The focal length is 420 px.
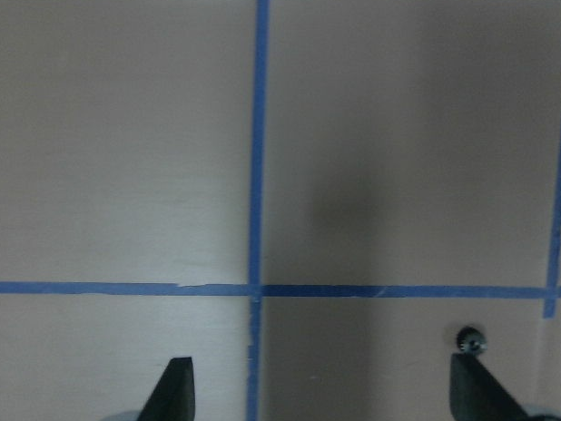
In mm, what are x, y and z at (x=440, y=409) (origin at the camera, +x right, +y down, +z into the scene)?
(136, 169, 353)

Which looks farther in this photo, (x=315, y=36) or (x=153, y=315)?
(x=153, y=315)

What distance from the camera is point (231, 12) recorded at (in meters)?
0.33

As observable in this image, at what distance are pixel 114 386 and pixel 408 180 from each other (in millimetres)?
299

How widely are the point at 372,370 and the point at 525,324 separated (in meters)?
0.13

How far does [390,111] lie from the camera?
332 mm

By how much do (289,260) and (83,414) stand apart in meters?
0.22

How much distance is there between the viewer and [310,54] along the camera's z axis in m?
0.33

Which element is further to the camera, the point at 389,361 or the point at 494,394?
the point at 389,361

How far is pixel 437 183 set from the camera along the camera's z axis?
13.22 inches

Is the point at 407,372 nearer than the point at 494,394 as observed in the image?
No

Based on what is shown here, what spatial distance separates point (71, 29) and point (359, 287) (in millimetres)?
308

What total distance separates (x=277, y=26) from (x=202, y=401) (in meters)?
0.31

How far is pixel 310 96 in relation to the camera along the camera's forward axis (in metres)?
0.33

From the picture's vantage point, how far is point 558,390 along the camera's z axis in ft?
1.15

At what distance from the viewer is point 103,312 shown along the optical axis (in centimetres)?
35.2

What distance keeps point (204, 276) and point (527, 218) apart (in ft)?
0.88

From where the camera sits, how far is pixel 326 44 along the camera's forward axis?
1.078 ft

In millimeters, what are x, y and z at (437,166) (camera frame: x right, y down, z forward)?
(126, -35, 335)

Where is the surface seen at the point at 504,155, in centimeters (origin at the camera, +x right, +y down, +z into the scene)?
(17.8, -4.4, 33.3)

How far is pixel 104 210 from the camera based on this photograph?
344 mm
